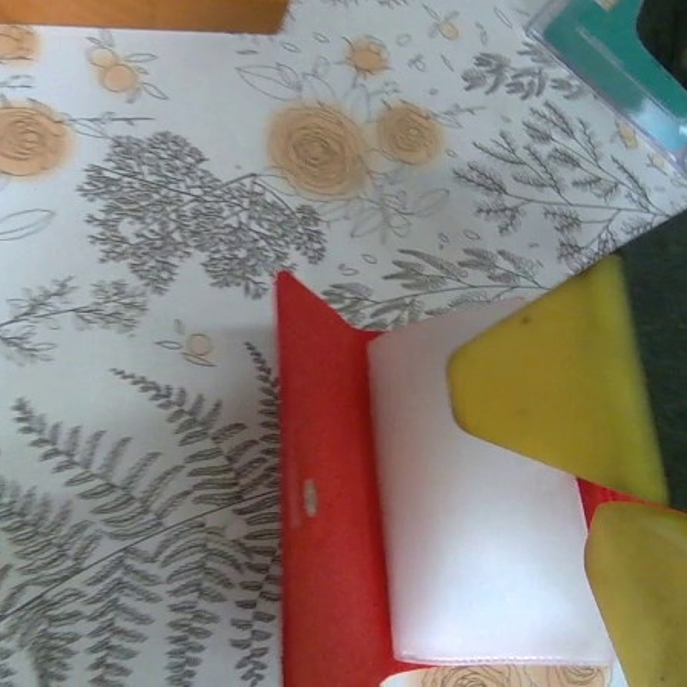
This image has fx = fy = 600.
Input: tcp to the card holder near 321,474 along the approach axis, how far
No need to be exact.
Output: 2 in forward.
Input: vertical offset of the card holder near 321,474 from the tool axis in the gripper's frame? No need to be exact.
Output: Move the gripper 1 in down.
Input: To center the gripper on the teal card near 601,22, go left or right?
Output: Right, no doubt.
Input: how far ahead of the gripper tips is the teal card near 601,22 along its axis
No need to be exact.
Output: The teal card near 601,22 is 9 in ahead.
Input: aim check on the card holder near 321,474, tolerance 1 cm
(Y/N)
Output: N
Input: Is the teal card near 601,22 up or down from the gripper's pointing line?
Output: Move the gripper up.
